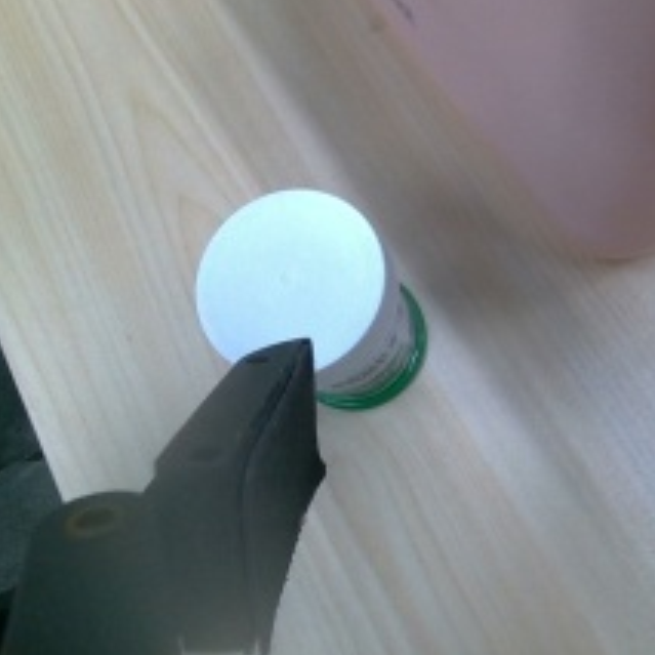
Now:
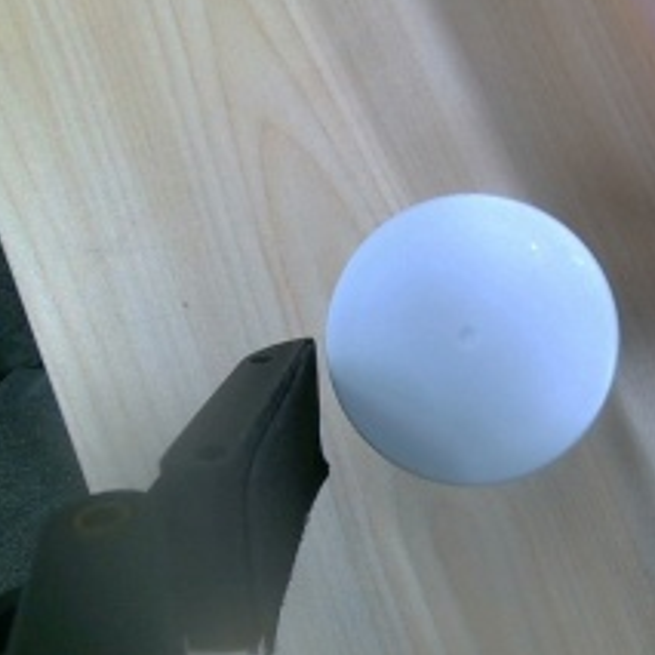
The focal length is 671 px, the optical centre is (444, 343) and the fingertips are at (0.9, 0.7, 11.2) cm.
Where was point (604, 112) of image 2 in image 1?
[426, 153]
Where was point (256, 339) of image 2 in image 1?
[187, 358]
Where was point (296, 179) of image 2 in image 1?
[207, 234]
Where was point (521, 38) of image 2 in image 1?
[361, 112]
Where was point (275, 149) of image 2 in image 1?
[190, 215]
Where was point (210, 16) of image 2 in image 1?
[138, 130]
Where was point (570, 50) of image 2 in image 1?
[397, 114]
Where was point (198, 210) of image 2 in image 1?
[136, 267]
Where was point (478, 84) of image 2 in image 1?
[334, 147]
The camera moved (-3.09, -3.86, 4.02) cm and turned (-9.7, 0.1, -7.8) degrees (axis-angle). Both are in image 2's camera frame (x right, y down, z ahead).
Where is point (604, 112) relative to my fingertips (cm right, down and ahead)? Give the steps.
In image 1: (426, 153)
Lens distortion: small
With the camera's turn undone = (426, 153) rotated by (9.7, -0.1, 7.8) degrees = (459, 22)
Shift in x = 459 - 604 = -145 px
Pixels from centre = 459 - 444 = 15 px
Depth = (focal length * move right - pixels from centre * move ahead) / shift = (671 * (-3.09) - 15 * 4.02) / (-145) = (-2073.39 - 60.3) / (-145) = -2133.69 / (-145) = 14.7 cm
Right of the camera = (x - centre x) * depth / focal length = (604 - 444) * 14.7 / 671 = 3.5 cm
Down from the camera = (y - centre y) * depth / focal length = (112 - 343) * 14.7 / 671 = -5.1 cm
From the fingertips = (right, down, depth) - fingertips = (3.5, -5.1, 14.7) - (0.9, 0.7, 11.2) = (2.6, -5.8, 3.5) cm
Between the fingers? no
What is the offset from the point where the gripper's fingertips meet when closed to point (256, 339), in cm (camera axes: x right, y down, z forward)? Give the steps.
In image 1: (187, 358)
Lens distortion: small
With the camera's turn undone = (187, 358) rotated by (9.7, -0.1, 7.8) degrees = (190, 208)
Shift in y = 208 - 339 = -131 px
Pixels from centre = 208 - 343 = -135 px
Depth = (focal length * move down - pixels from centre * move ahead) / shift = (671 * (-3.86) - (-135) * 4.02) / (-131) = (-2590.06 - (-542.7)) / (-131) = -2047.36 / (-131) = 15.6 cm
Right of the camera = (x - centre x) * depth / focal length = (256 - 444) * 15.6 / 671 = -4.4 cm
Down from the camera = (y - centre y) * depth / focal length = (339 - 343) * 15.6 / 671 = -0.1 cm
From the fingertips = (right, down, depth) - fingertips = (-4.4, -0.1, 15.6) - (0.9, 0.7, 11.2) = (-5.3, -0.8, 4.4) cm
Between the fingers? no
